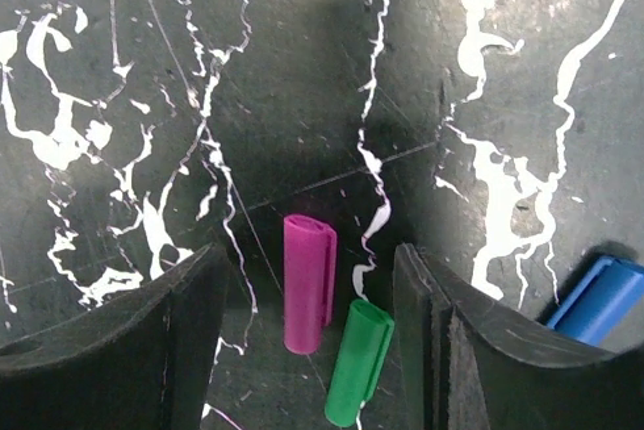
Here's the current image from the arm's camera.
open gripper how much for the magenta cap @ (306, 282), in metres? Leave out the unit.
0.015

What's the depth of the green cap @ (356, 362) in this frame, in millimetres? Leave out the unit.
153

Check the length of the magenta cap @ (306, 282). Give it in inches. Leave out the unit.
1.6

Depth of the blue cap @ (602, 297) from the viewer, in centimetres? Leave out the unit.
14.3

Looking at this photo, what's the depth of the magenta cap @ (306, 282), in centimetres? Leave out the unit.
14.6

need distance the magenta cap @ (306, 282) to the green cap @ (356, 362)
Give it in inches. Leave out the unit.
1.2

